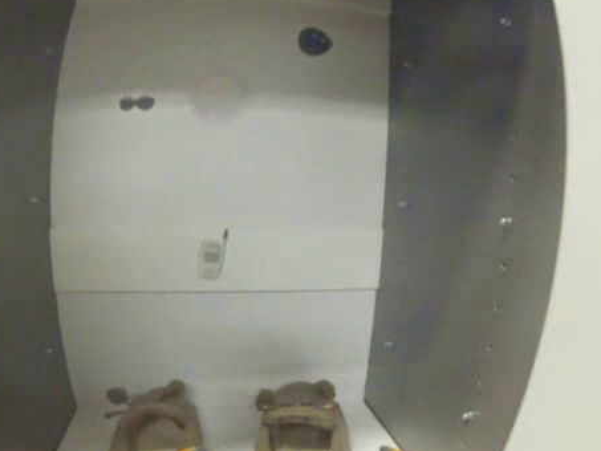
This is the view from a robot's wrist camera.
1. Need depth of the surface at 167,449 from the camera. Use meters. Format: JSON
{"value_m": 0.300}
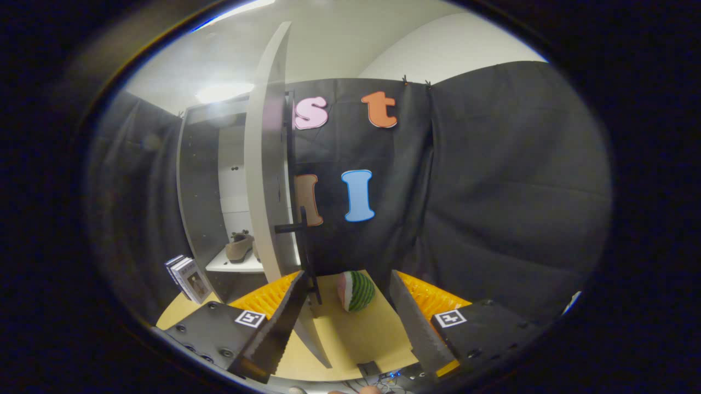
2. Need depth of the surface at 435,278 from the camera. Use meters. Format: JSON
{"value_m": 0.910}
